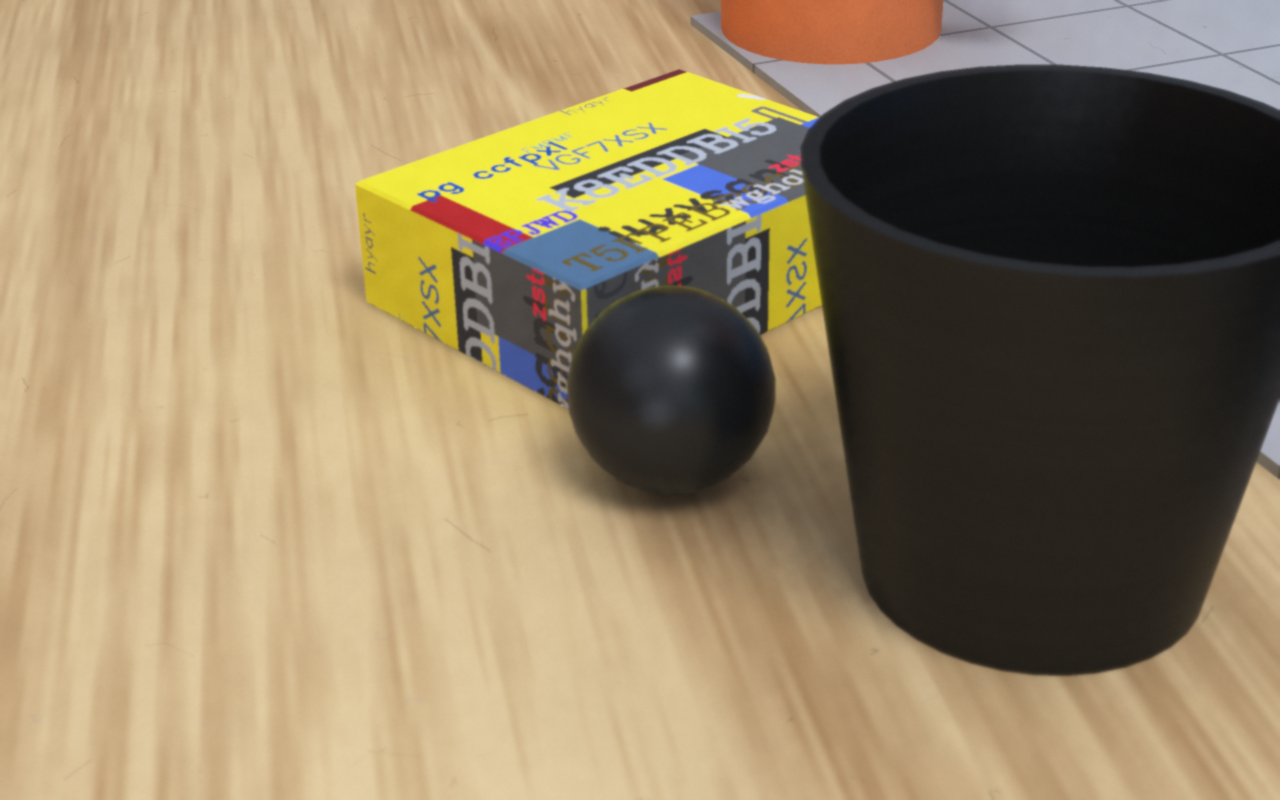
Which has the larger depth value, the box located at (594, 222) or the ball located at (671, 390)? The box
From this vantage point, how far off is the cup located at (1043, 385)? About 277 millimeters
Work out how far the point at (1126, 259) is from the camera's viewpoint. About 340 millimeters
